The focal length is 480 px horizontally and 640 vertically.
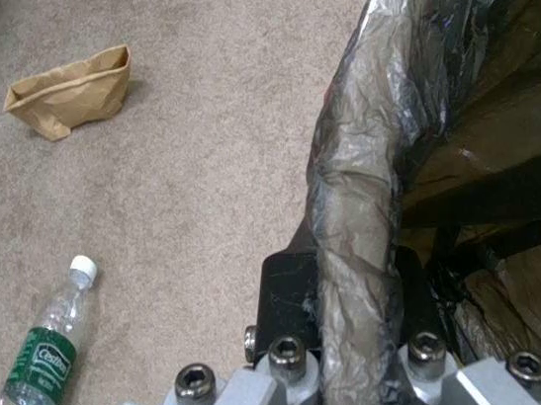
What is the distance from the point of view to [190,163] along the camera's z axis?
0.695 meters

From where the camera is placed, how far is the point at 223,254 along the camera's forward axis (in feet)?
2.011

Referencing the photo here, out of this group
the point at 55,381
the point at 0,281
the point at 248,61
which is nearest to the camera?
the point at 55,381

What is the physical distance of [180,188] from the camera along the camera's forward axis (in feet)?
2.216

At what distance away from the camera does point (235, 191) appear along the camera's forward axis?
0.658m

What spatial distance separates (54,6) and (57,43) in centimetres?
10.2

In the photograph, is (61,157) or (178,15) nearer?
(61,157)

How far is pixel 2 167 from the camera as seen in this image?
753 millimetres

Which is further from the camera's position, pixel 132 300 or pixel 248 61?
pixel 248 61

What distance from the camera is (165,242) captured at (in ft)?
2.088

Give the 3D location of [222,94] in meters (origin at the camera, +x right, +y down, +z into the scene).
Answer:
(-0.073, -0.125, 0.754)

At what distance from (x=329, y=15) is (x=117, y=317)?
485mm

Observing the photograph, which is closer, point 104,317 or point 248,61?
point 104,317

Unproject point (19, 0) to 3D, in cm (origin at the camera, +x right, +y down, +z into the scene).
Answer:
(-49.7, -30.1, 98.2)

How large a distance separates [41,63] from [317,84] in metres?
0.493

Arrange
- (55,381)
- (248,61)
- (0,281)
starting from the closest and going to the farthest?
(55,381), (0,281), (248,61)

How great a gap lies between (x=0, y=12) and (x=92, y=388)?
0.684 metres

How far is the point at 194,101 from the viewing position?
757 millimetres

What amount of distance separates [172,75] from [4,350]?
15.14 inches

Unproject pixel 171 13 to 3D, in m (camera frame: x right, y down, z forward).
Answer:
(-0.176, -0.255, 0.881)

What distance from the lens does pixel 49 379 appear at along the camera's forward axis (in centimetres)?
52.0

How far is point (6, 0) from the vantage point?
0.990m

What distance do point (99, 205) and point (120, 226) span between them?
0.048 metres
